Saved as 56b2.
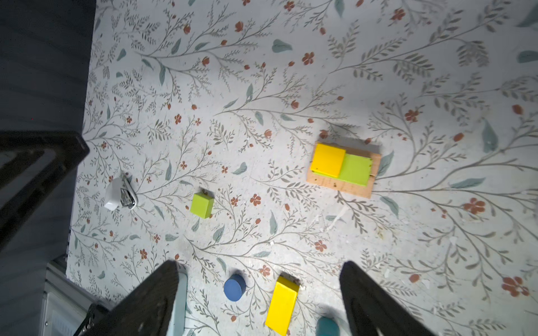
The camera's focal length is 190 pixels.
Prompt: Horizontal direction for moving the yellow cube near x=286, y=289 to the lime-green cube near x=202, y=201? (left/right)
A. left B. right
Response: A.

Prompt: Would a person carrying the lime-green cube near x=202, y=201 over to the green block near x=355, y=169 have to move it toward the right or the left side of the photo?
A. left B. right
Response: B.

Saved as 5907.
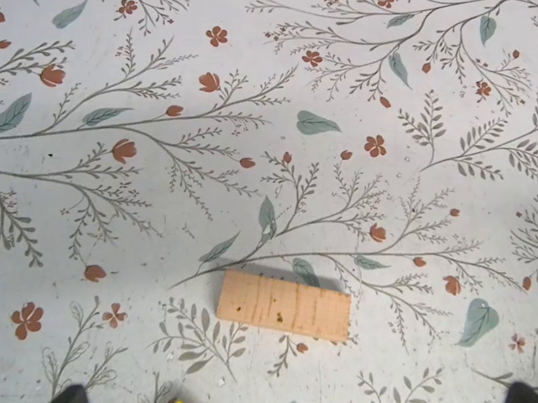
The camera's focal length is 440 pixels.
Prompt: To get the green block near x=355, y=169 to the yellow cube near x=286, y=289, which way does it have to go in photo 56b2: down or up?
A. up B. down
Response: B.

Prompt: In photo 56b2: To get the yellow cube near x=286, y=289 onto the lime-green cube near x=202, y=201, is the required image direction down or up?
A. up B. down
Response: A.

